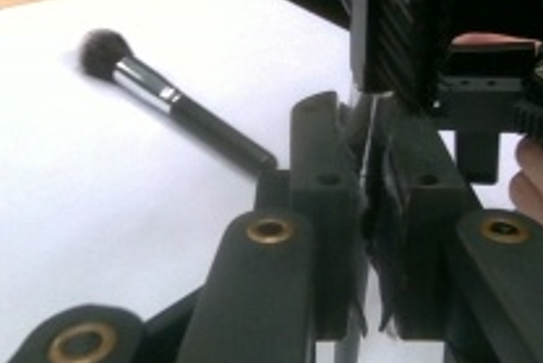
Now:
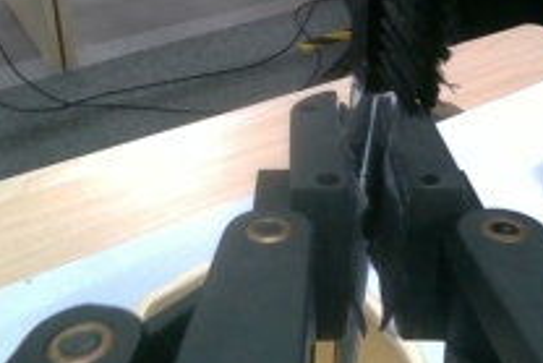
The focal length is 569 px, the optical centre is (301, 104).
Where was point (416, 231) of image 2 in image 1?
on the gripper
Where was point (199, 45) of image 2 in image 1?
out of view
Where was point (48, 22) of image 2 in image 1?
out of view
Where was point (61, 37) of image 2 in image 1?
out of view
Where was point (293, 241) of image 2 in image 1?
on the gripper
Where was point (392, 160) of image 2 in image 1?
on the gripper
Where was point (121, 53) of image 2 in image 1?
out of view
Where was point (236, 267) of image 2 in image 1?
on the gripper
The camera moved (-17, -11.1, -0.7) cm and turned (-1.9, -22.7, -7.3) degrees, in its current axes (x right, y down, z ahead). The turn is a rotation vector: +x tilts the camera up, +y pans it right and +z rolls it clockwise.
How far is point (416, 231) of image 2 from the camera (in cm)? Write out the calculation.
Match in image 1: it moves with the camera, so can't triangulate
Estimated depth ~ 7.7 cm
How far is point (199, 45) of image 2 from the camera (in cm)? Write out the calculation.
Match in image 1: out of view, so can't triangulate
Estimated depth ~ 171.5 cm
